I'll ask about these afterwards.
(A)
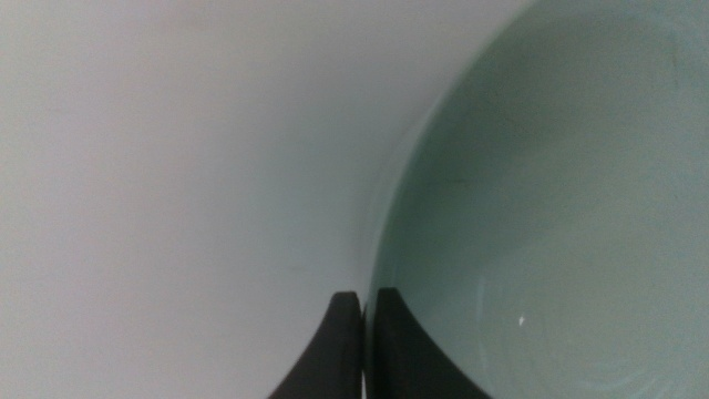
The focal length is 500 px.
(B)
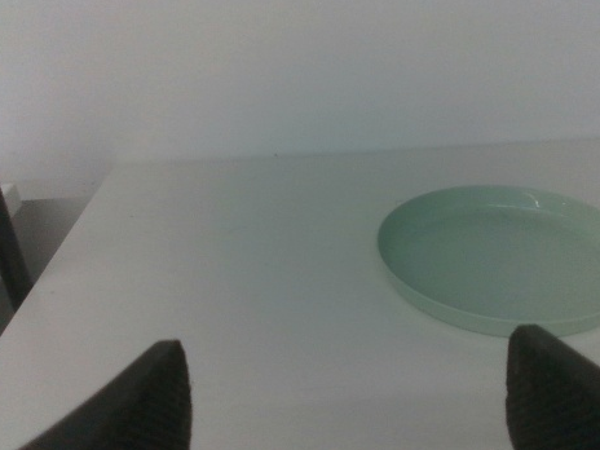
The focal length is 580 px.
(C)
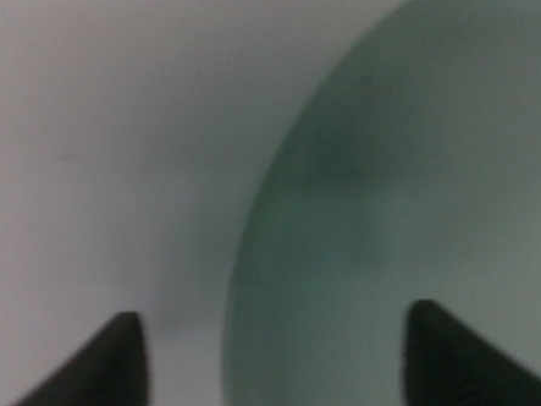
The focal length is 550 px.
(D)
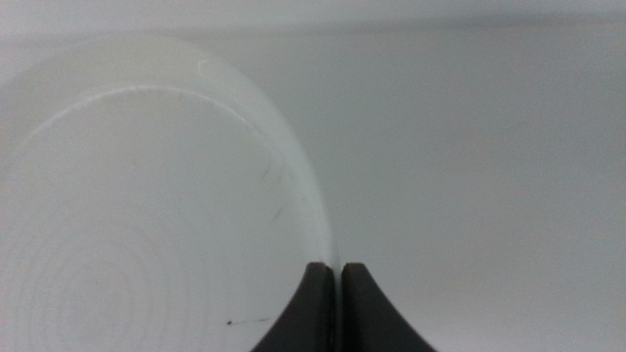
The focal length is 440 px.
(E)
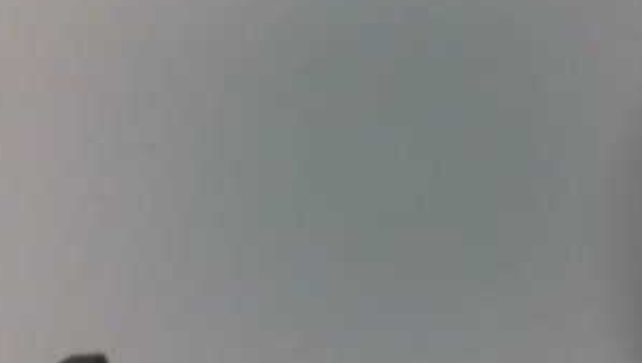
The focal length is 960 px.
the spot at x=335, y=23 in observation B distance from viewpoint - 56.4 centimetres
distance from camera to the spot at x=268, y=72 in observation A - 24.1 centimetres
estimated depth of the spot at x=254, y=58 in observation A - 24.0 centimetres
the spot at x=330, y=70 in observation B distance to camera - 58.7 centimetres
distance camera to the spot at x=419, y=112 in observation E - 28.5 centimetres
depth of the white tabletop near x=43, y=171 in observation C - 12.8 centimetres
